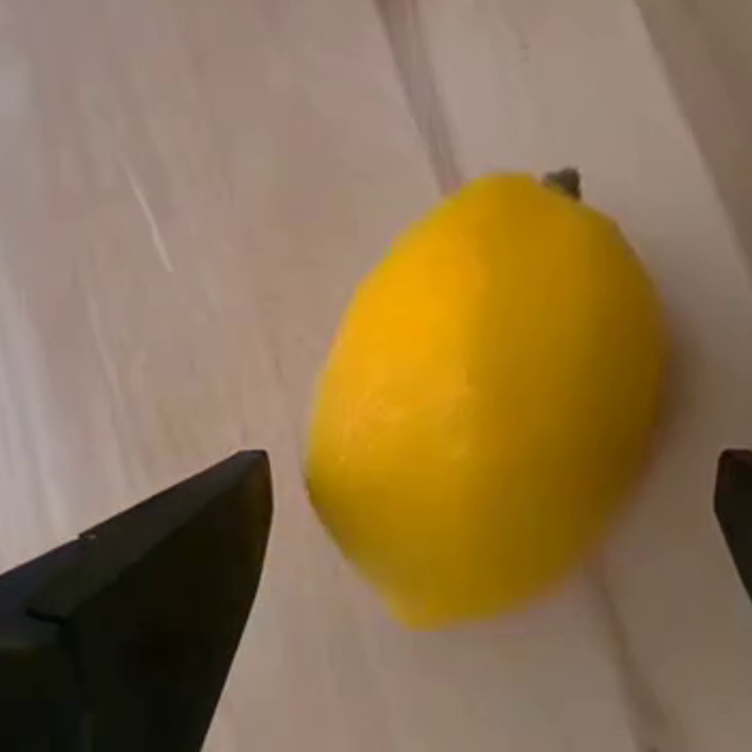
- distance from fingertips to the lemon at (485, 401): 1 inch
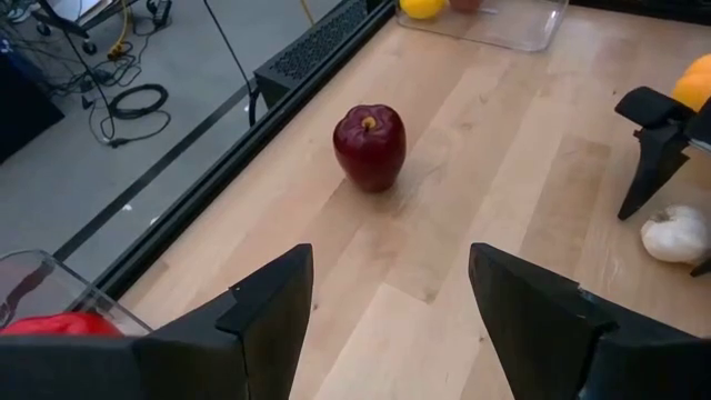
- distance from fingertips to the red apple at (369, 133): 9 inches
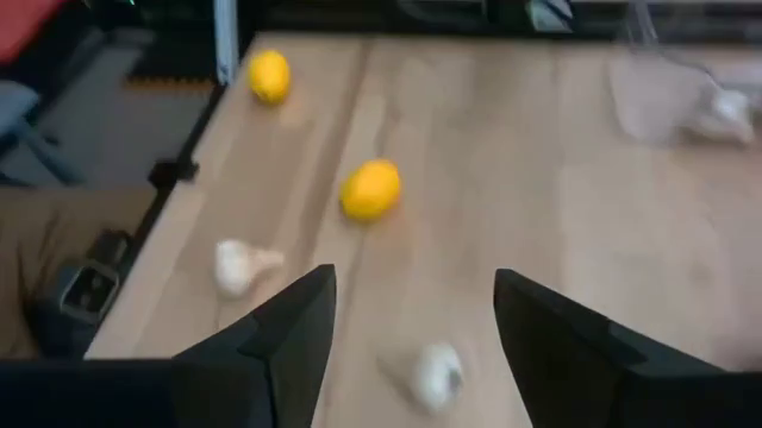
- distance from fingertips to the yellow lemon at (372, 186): 10 inches
